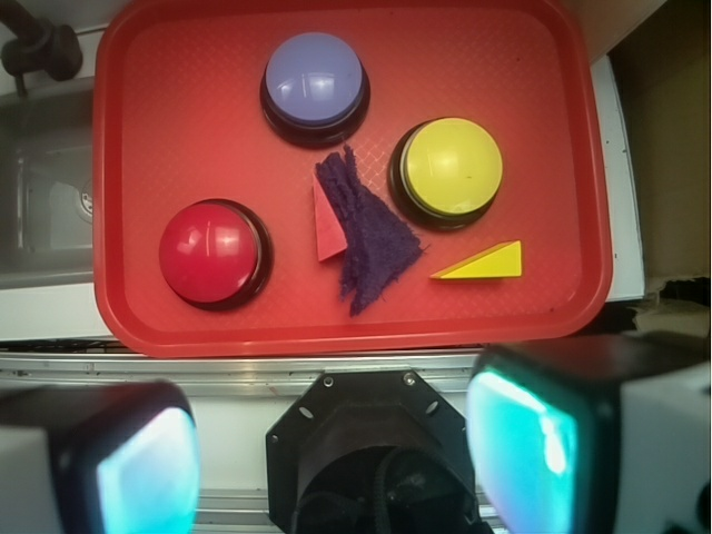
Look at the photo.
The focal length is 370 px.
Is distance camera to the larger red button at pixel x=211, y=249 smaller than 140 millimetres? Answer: Nope.
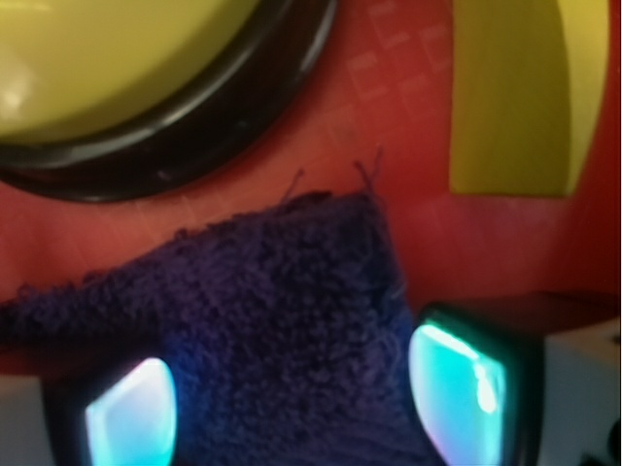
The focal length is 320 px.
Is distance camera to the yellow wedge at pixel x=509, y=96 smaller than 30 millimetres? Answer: Nope.
